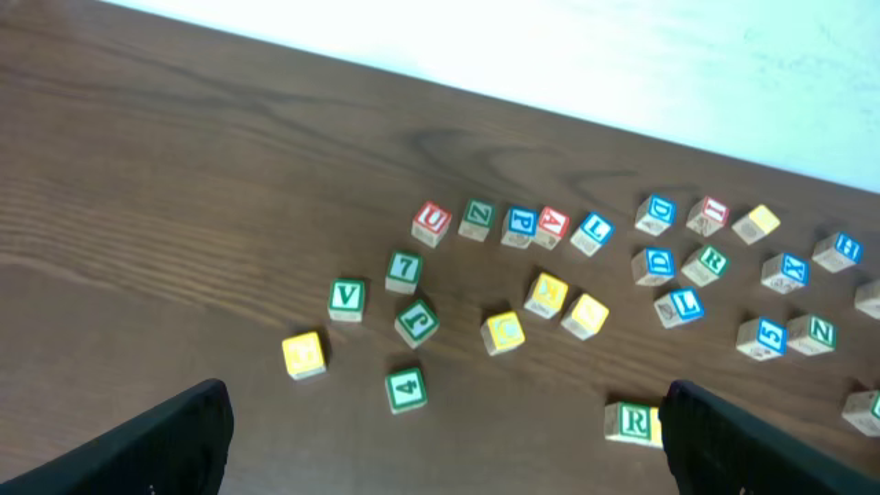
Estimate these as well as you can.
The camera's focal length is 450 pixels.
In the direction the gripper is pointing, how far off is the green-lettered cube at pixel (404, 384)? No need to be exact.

approx. 9 in

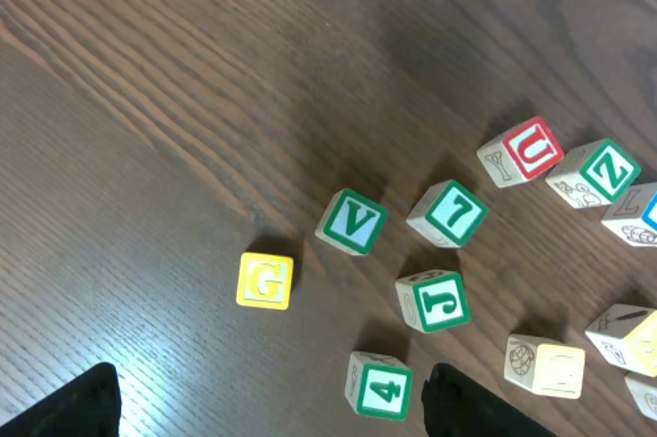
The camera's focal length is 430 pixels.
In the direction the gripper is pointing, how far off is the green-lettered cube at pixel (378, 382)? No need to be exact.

approx. 5 in

